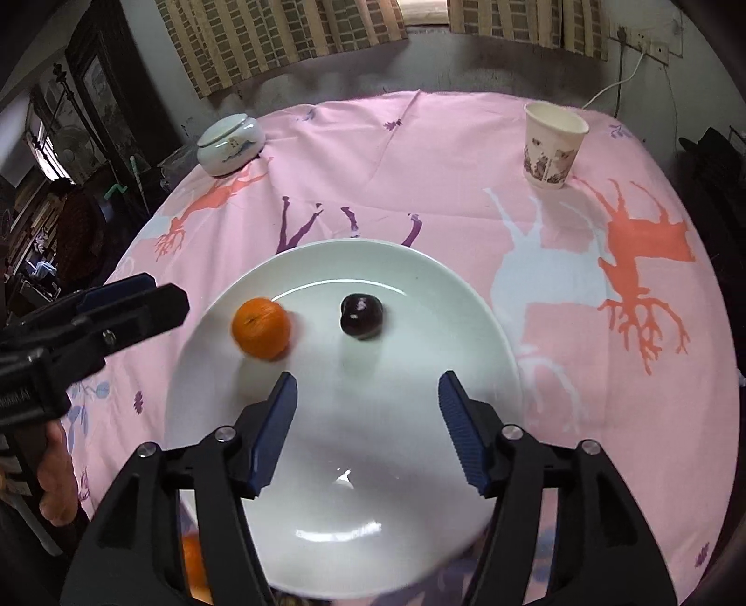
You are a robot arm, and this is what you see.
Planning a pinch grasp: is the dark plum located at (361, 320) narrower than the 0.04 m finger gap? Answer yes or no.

yes

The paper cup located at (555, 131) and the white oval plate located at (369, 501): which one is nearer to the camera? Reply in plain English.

The white oval plate, it seems.

